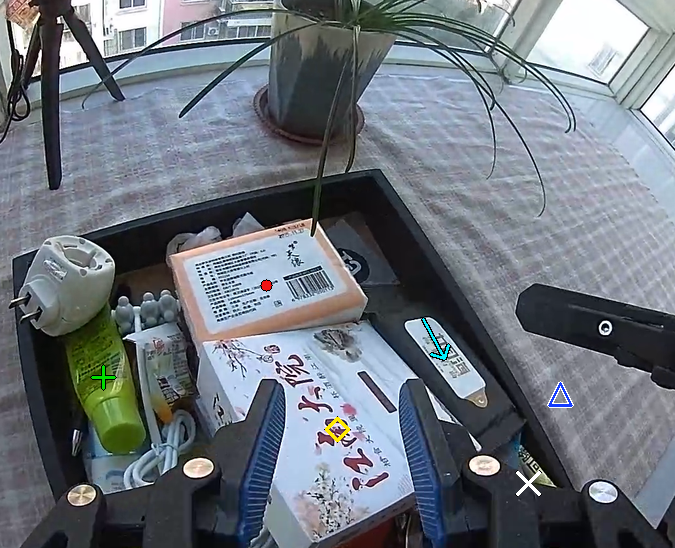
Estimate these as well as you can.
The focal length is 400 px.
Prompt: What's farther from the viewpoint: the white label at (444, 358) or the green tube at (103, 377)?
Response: white label

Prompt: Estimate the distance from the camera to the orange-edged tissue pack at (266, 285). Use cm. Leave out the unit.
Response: 24.6

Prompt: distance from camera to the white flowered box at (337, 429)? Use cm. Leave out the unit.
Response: 18.3

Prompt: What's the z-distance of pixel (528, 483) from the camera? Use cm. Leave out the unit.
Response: 6.7

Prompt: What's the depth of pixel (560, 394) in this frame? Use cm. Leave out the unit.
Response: 33.4

